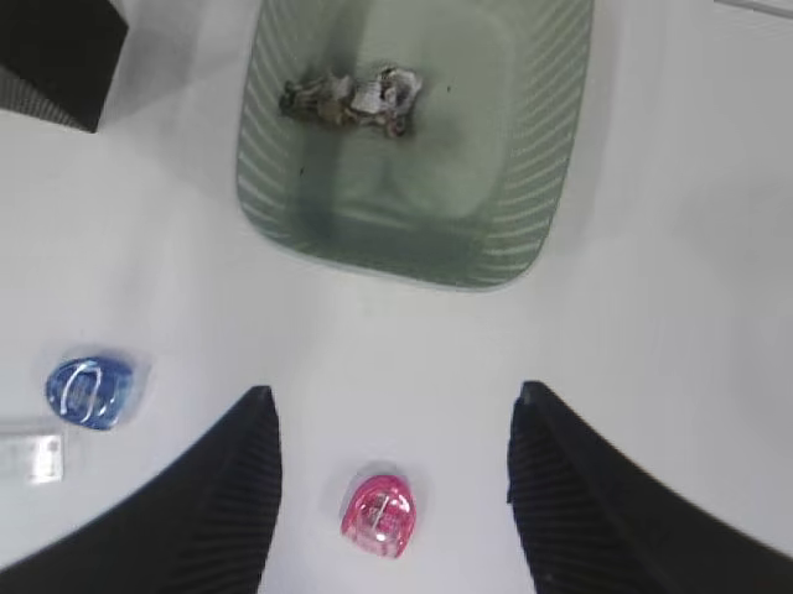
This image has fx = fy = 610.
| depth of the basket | 12.1 inches |
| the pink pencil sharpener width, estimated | 1.6 inches |
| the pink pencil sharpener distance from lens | 13.2 inches |
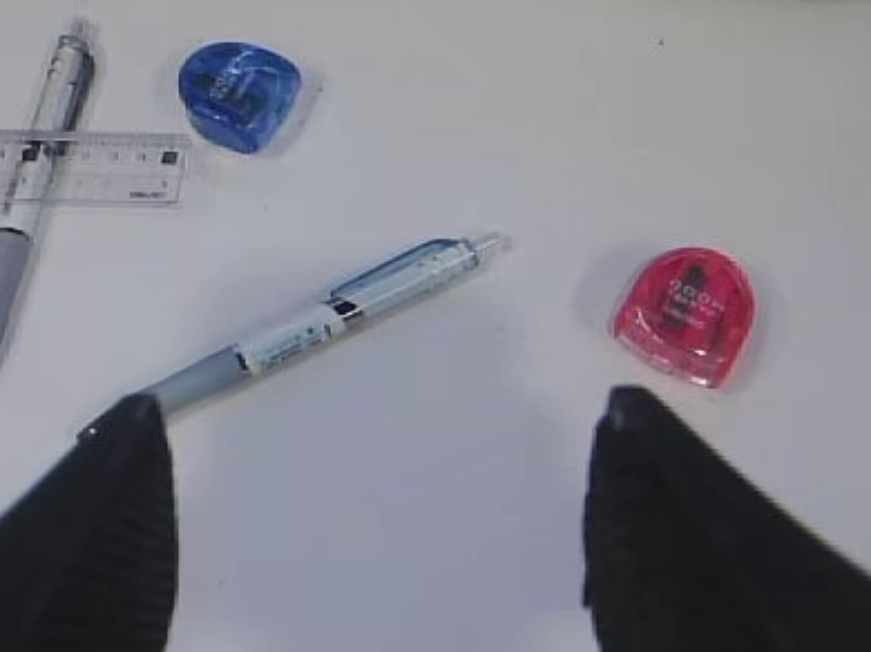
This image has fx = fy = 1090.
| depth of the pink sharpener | 13.3 inches |
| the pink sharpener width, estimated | 1.5 inches |
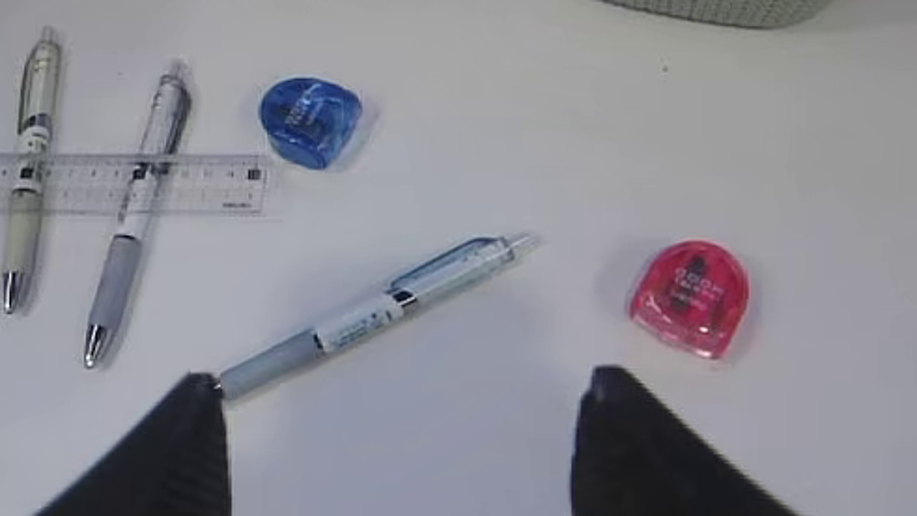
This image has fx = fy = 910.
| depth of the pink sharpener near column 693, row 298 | 13.1 inches |
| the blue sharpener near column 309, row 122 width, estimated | 1.7 inches |
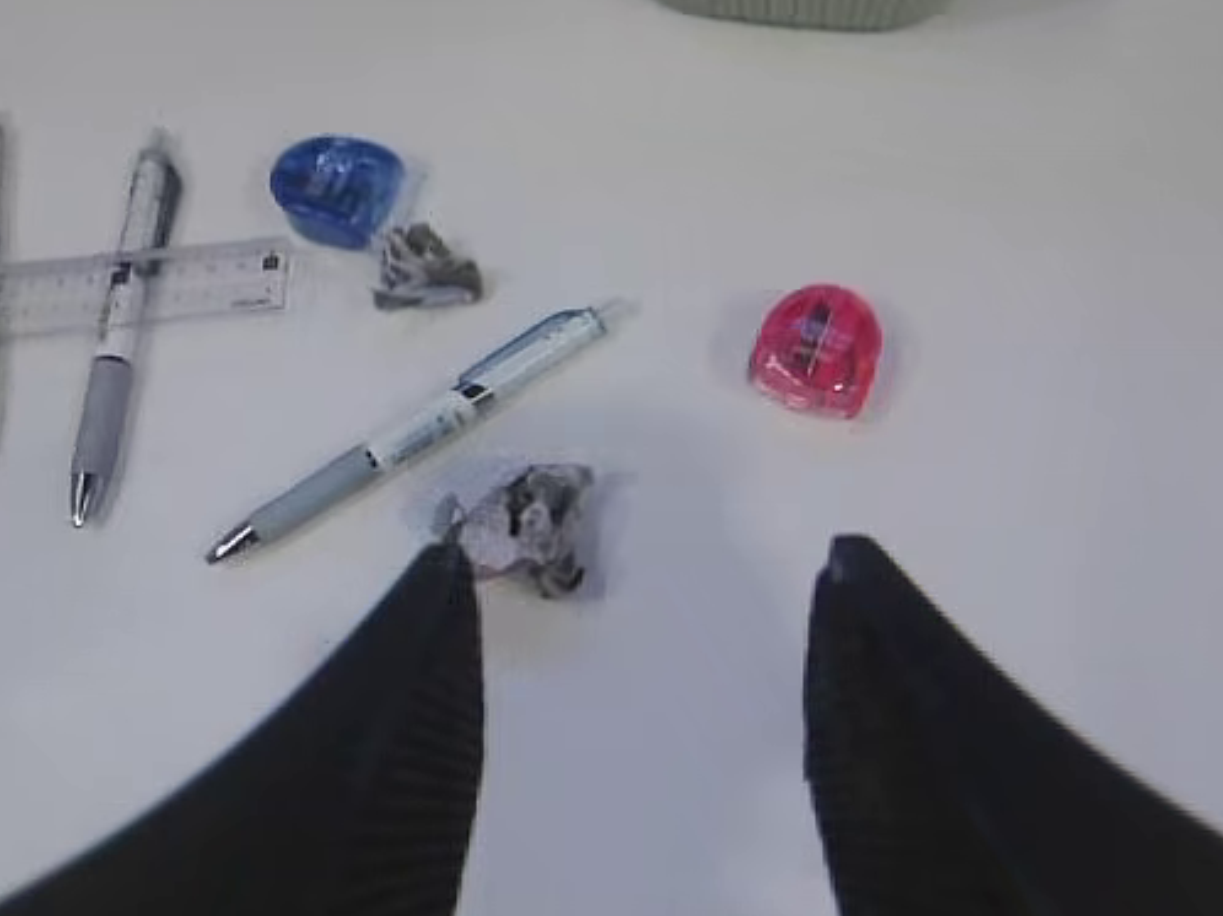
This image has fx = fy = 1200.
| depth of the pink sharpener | 14.4 inches |
